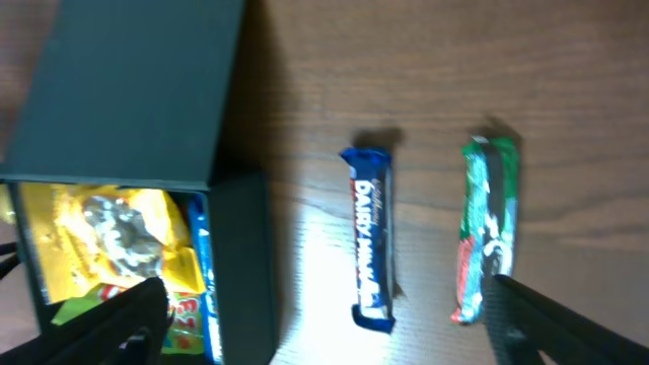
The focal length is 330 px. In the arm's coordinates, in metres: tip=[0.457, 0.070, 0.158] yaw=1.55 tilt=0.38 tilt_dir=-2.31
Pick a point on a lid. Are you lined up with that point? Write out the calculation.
Lid: at (118, 127)
Spot straight below the gripper: (381, 194)
Gap right in the picture ≈ -0.190 m
Gap up in the picture ≈ 0.045 m
Picture right, in the arm's axes = (cos(yaw), sin(yaw)) = (cos(1.55), sin(1.55)) = (0.021, 1.000)
Picture up, in the arm's axes = (-sin(yaw), cos(yaw)) = (-1.000, 0.021)
Move = gap right × picture right + gap up × picture up = -0.190 × (0.021, 1.000) + 0.045 × (-1.000, 0.021) = (-0.049, -0.189) m
Goal = tip + move = (0.457, 0.070) + (-0.049, -0.189) = (0.408, -0.119) m
Length of the move = √((-0.049)² + (-0.189)²) = 0.195 m
Lined up (within 0.02 m)? 0.195 ≥ 0.02, so no
